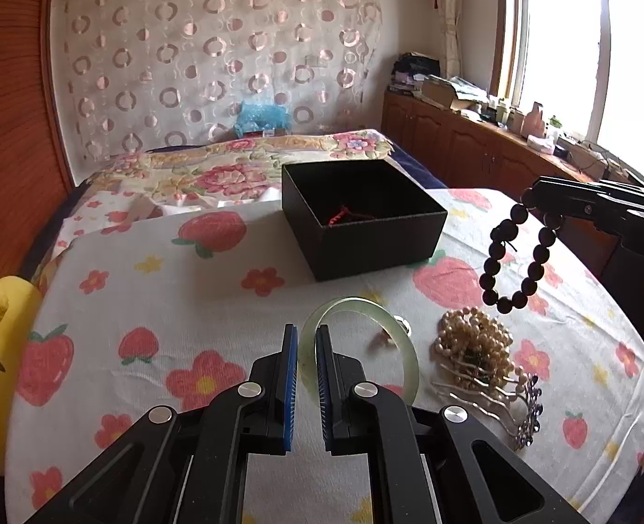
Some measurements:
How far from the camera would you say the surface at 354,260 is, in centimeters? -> The depth is 24.5 cm.
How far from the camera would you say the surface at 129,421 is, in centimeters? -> The depth is 13.6 cm.
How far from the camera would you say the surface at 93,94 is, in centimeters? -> The depth is 125.2 cm.
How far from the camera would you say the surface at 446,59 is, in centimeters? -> The depth is 158.9 cm.
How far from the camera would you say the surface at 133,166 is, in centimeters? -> The depth is 102.2 cm.
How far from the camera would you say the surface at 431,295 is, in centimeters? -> The depth is 24.6 cm.
